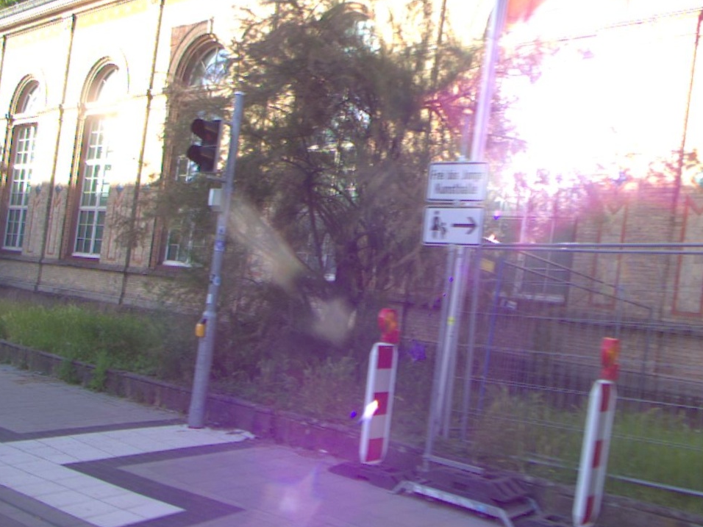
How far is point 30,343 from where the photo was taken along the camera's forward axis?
1139 cm

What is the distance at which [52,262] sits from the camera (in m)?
23.6

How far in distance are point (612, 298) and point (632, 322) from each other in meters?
1.66

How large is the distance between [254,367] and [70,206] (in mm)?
16344

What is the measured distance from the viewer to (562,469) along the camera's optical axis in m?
5.72

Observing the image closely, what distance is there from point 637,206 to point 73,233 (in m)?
18.0

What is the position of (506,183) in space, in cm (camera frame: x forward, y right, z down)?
(898, 193, -95)

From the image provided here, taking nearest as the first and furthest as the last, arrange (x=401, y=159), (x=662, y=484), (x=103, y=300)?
(x=662, y=484) → (x=401, y=159) → (x=103, y=300)

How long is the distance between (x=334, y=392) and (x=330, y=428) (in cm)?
78

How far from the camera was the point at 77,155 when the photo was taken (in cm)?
2360

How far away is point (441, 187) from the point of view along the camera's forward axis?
611cm

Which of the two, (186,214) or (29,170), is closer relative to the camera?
(186,214)

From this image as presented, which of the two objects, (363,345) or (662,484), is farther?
(363,345)

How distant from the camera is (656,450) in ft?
17.9

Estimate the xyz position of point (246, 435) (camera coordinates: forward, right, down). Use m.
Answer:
(7.74, -1.10, 1.77)

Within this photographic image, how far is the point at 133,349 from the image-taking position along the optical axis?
34.3 ft

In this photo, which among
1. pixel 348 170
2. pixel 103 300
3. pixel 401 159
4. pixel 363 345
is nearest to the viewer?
pixel 401 159

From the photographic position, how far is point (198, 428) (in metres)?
7.73

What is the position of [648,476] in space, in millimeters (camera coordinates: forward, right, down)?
(5425, 2344, 1615)

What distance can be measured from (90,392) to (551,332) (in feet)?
22.9

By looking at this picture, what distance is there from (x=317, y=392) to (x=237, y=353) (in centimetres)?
184

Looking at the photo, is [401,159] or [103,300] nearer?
[401,159]

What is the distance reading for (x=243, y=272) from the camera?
9.80m
